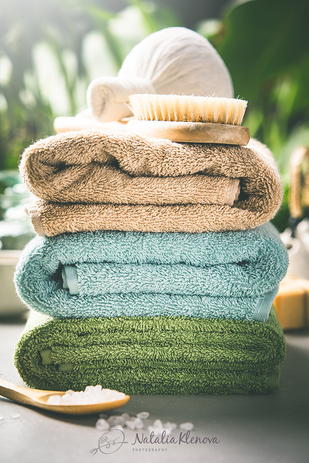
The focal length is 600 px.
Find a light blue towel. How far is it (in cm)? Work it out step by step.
Position in the image: (154, 273)
Endpoints: (15, 277), (285, 271)
Size in pixels = √((285 - 15)² + (277 - 271)²) = 270 px
Real size ≈ 22.2 cm
Distance from the camera = focal length × real size / size in pixels = 600 × 22.2 / 270 = 49.3 cm
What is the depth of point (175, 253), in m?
0.492
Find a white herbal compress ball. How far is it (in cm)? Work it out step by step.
Position in the image: (161, 73)
Endpoints: (86, 96), (218, 55)
Size in pixels = √((218 - 86)² + (96 - 55)²) = 138 px
Real size ≈ 12.8 cm
Distance from the camera = focal length × real size / size in pixels = 600 × 12.8 / 138 = 55.7 cm
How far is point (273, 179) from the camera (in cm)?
47.6
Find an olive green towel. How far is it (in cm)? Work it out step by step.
Position in the image: (152, 354)
Endpoints: (16, 352), (283, 356)
Size in pixels = √((283 - 16)² + (356 - 352)²) = 267 px
Real size ≈ 22.3 cm
Distance from the camera = focal length × real size / size in pixels = 600 × 22.3 / 267 = 50.1 cm
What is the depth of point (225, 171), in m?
0.475
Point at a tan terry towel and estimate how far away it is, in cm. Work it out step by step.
Position in the image: (148, 184)
Endpoints: (23, 178), (281, 187)
Size in pixels = √((281 - 23)² + (187 - 178)²) = 258 px
Real size ≈ 20.4 cm
Distance from the camera = focal length × real size / size in pixels = 600 × 20.4 / 258 = 47.4 cm
